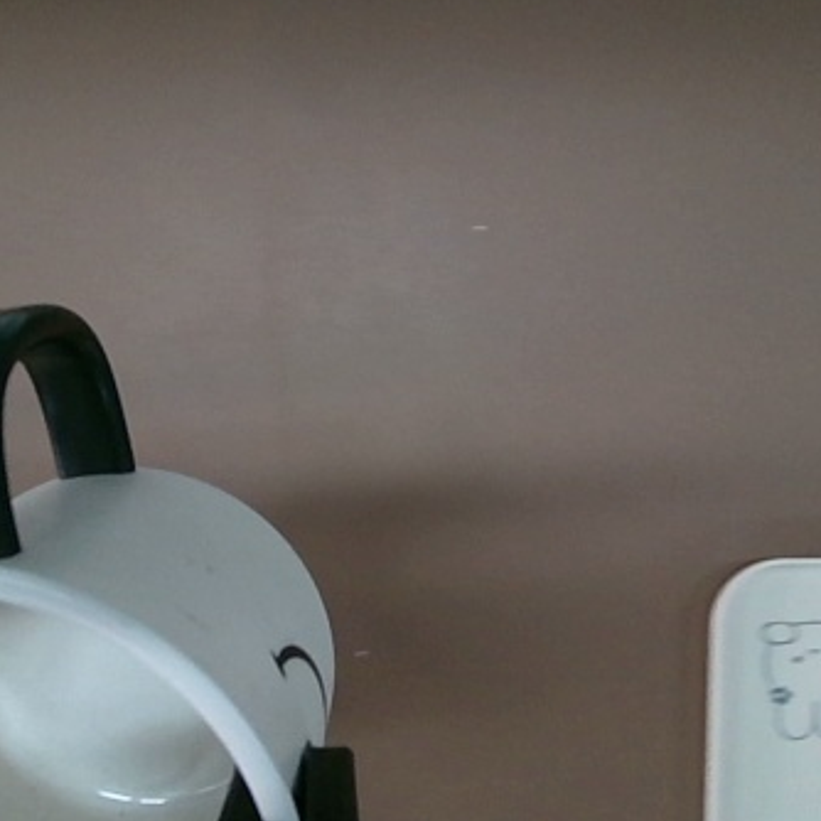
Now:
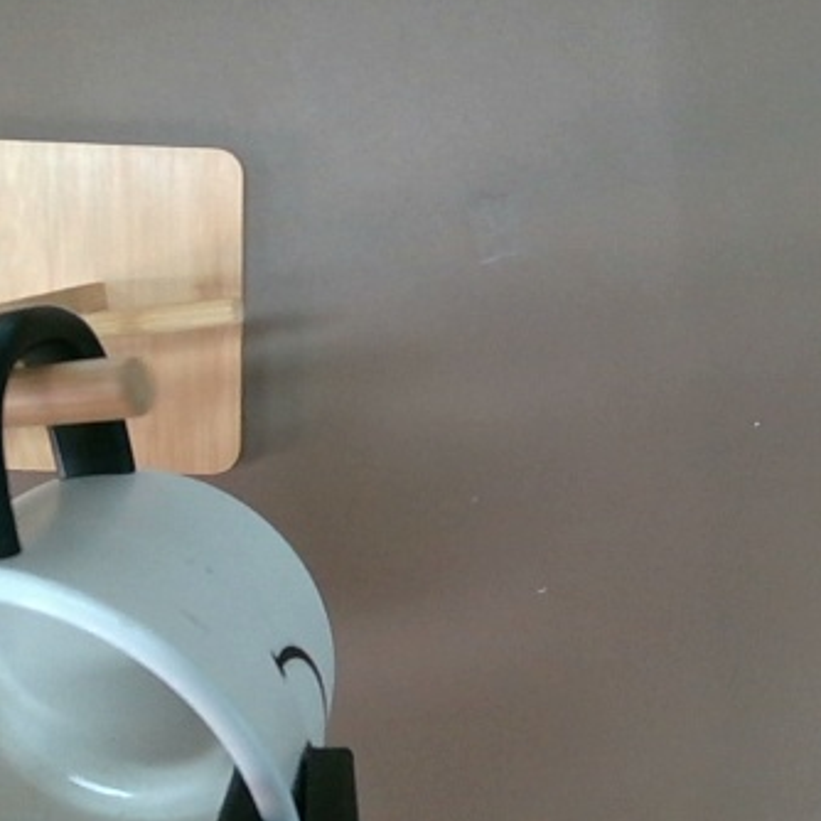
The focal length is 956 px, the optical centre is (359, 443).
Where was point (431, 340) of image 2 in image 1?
hidden
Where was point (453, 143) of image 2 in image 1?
hidden
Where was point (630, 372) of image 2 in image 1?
hidden
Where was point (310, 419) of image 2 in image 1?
out of view
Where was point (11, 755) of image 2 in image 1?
moved
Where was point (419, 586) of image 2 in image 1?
out of view
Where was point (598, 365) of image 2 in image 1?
hidden
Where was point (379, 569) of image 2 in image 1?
out of view
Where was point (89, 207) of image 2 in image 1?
out of view
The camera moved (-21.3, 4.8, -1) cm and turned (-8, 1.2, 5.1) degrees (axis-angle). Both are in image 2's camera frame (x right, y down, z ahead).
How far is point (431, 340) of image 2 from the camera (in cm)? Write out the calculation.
Match in image 1: hidden, so can't triangulate
Depth ~ 48.4 cm
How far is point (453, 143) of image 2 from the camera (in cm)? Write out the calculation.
Match in image 1: hidden, so can't triangulate
Depth ~ 46.3 cm
